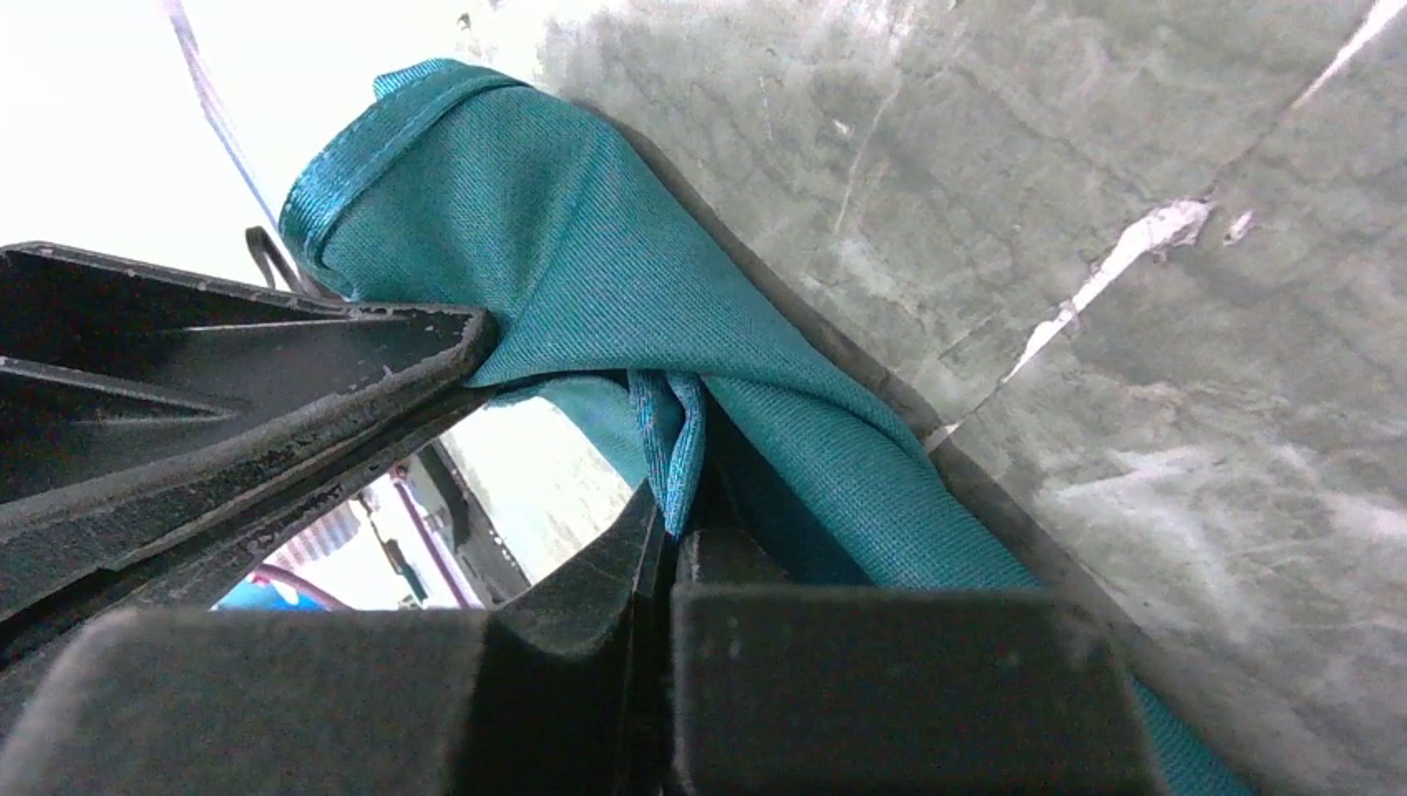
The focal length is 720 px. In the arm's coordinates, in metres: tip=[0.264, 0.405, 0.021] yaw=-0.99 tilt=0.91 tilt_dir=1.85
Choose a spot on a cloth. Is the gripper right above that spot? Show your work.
Cloth: pixel (481, 199)
Spot straight below the gripper: (719, 468)
Gap right in the image ~ -0.027 m
Gap up in the image ~ 0.059 m
Image right, in the arm's axes = (cos(yaw), sin(yaw)) = (cos(-0.99), sin(-0.99)) = (0.549, -0.836)
Image up, in the arm's axes = (-sin(yaw), cos(yaw)) = (0.836, 0.549)
Move = gap right * image right + gap up * image up = -0.027 * (0.549, -0.836) + 0.059 * (0.836, 0.549) = (0.035, 0.055) m
Target = tip + move = (0.264, 0.405) + (0.035, 0.055) = (0.299, 0.460) m
Length of the move = sqrt(0.035**2 + 0.055**2) = 0.065 m
Lined up (within 0.02 m)? 0.065 >= 0.02, so no
